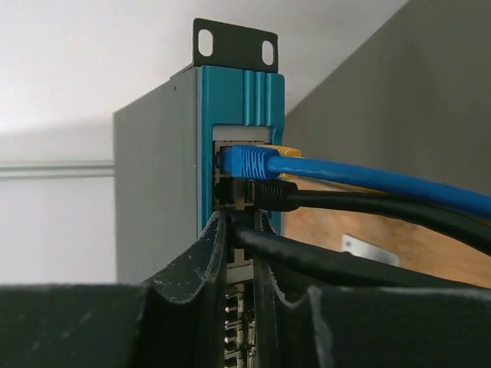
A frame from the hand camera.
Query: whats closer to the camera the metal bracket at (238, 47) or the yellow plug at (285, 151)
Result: the yellow plug
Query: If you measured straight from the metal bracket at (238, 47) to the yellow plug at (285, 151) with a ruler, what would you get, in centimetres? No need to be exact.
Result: 6 centimetres
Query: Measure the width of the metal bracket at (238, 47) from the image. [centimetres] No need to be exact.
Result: 2 centimetres
